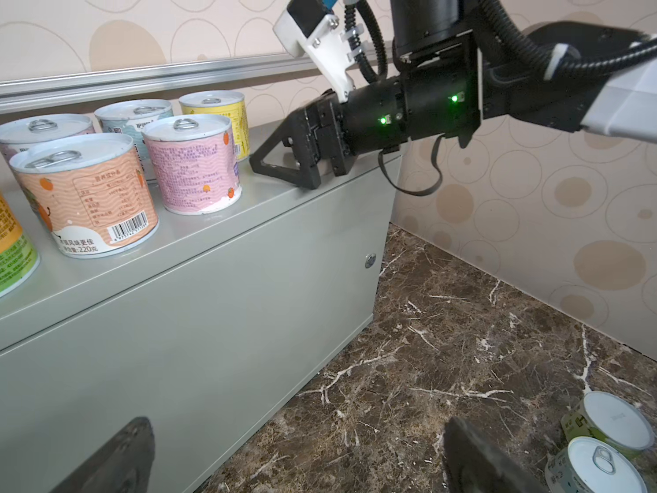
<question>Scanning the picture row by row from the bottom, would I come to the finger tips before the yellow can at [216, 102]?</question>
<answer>yes</answer>
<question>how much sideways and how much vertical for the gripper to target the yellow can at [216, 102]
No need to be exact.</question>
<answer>87 millimeters left; 90 millimeters up</answer>
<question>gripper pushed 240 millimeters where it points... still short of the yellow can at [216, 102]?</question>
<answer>yes</answer>
